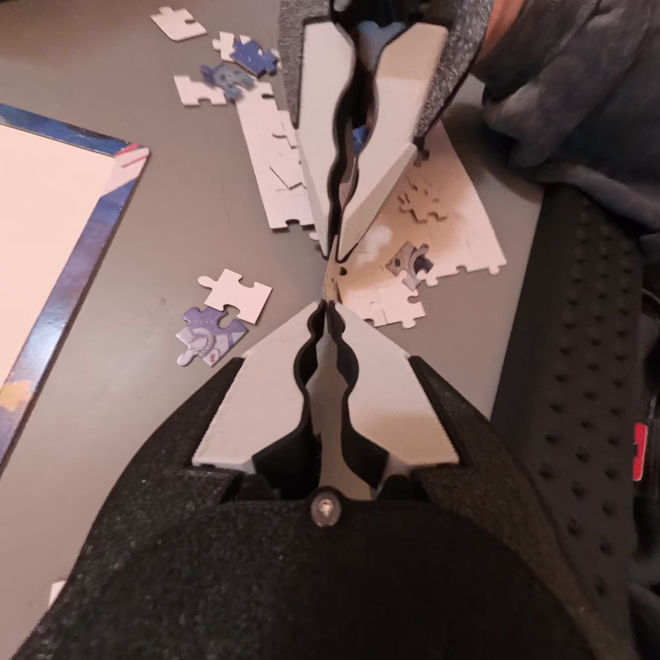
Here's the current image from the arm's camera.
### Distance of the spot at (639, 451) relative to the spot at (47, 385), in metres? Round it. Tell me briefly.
Between the spot at (47, 385) and the spot at (639, 451), the distance is 0.41 metres.

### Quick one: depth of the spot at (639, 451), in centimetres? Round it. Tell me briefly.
Looking through the camera, the spot at (639, 451) is about 23 centimetres away.

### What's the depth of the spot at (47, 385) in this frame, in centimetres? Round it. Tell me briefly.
Seen from the camera, the spot at (47, 385) lies at a depth of 14 centimetres.

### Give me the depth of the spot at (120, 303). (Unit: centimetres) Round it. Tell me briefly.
Looking through the camera, the spot at (120, 303) is about 16 centimetres away.

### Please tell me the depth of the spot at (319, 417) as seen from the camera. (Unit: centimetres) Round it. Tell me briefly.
The camera is separated from the spot at (319, 417) by 16 centimetres.

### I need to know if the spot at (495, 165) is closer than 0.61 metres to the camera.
yes

